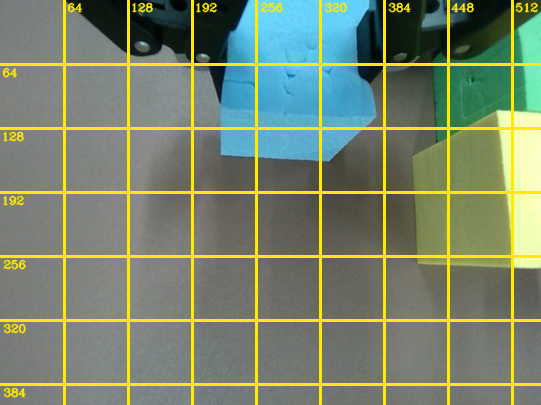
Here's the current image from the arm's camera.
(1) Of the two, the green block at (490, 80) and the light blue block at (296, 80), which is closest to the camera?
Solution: The light blue block.
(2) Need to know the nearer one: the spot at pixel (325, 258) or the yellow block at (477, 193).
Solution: The yellow block at (477, 193).
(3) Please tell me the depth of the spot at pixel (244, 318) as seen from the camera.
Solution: Approx. 16 centimeters.
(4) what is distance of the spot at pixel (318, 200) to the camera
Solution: Approx. 17 centimeters.
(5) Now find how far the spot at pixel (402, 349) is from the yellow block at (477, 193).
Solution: Approx. 9 centimeters.
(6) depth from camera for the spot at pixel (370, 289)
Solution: Approx. 17 centimeters.
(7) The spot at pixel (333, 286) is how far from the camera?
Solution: Approx. 17 centimeters.
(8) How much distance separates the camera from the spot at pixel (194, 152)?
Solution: Approx. 17 centimeters.
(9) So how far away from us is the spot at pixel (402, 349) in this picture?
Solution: Approx. 17 centimeters.
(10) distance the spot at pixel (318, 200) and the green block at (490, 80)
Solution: Approx. 10 centimeters.
